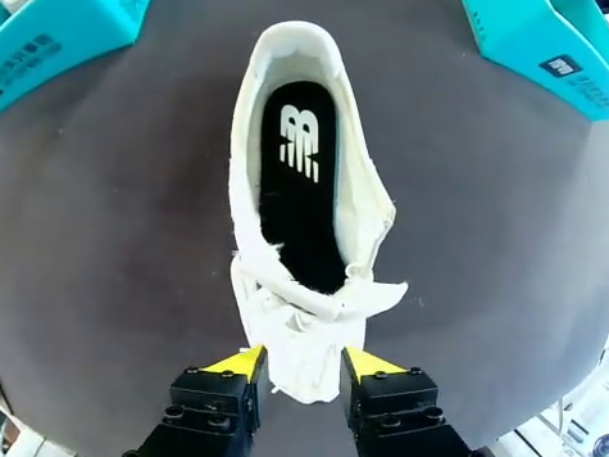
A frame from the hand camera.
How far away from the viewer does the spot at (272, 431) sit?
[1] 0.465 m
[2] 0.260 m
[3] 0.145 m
2
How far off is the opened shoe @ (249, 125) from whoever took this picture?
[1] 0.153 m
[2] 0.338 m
1
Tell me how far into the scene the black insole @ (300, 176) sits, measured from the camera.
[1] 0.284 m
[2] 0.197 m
2
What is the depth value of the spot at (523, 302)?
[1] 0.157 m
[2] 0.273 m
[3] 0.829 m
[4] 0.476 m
2
